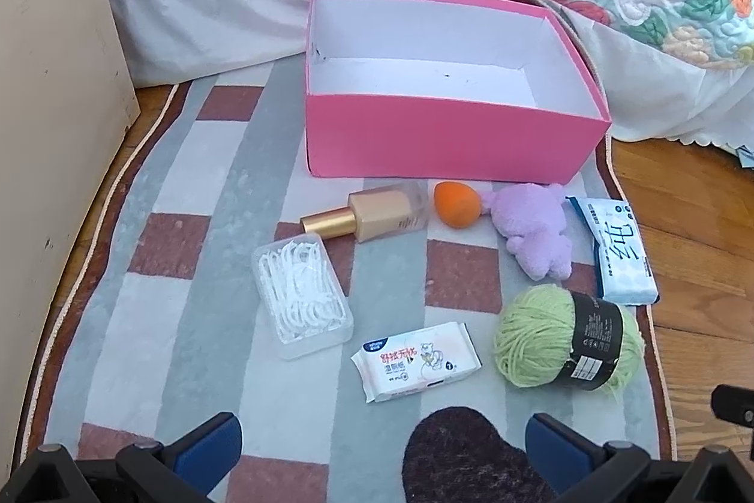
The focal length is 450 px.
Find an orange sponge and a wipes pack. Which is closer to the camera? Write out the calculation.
Orange sponge: pixel (456, 209), depth ~ 39.5 cm
Wipes pack: pixel (415, 361), depth ~ 31.3 cm
Comparison: 31.3 < 39.5
Closer to the camera: wipes pack
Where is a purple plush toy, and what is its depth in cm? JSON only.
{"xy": [537, 234], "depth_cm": 38.7}
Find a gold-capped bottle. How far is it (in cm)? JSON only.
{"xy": [368, 219], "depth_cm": 37.5}
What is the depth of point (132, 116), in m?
0.439
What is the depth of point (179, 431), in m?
0.307
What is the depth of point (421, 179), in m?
0.440
